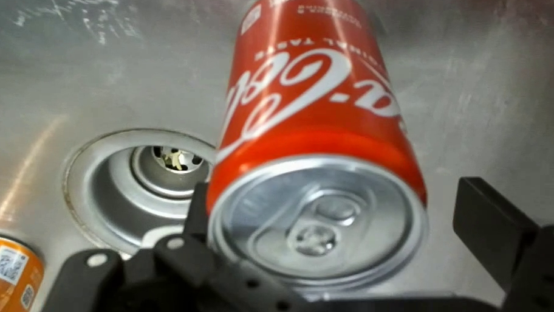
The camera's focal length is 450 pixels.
Prompt: Say how far the spot at column 257, row 210 is from the spot at column 299, row 199. Measure in cm.
Response: 1

Prompt: which of the spot at column 155, row 297 and the spot at column 74, row 170 does the camera see from farther away
Response: spot at column 74, row 170

Prompt: Work out whether the spot at column 287, row 174 or the spot at column 49, row 186 is the more distant one.
Response: spot at column 49, row 186

Prompt: What distance is the spot at column 257, row 210 from the camera at? Measure in cm.
Response: 11

Prompt: please estimate depth for the spot at column 299, row 199
Measure in cm.
Response: 11

Prompt: the spot at column 61, row 161 further than 40cm from cam
Response: No.

